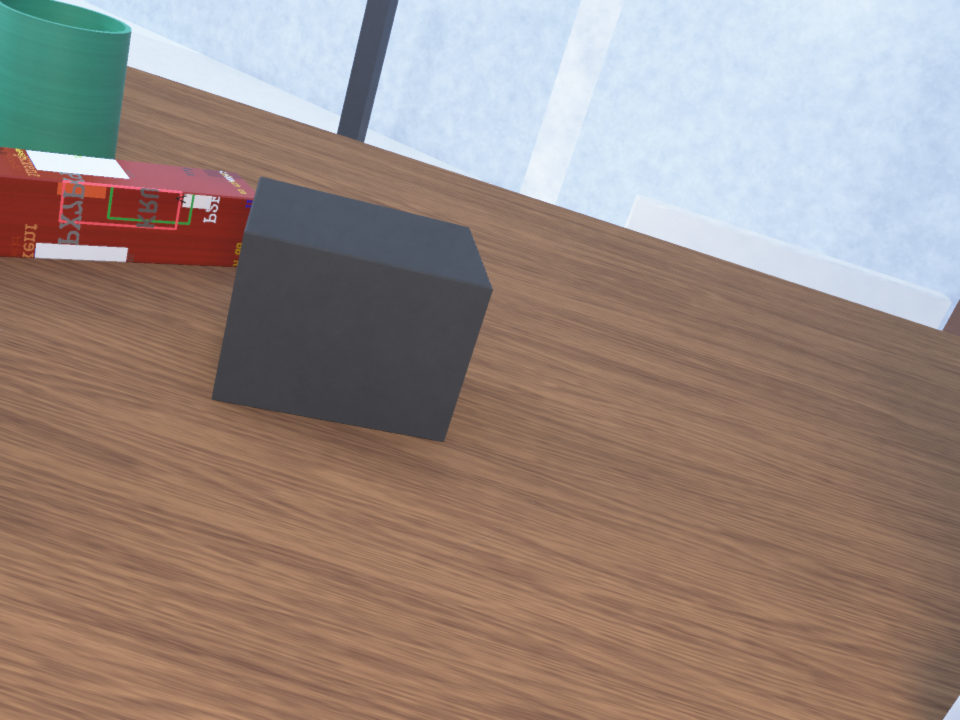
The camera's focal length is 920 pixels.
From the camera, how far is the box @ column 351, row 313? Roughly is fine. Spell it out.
Thirty-seven centimetres.
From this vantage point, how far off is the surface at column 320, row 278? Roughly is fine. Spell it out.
Thirty-six centimetres.
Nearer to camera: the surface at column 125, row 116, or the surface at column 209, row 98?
The surface at column 125, row 116.
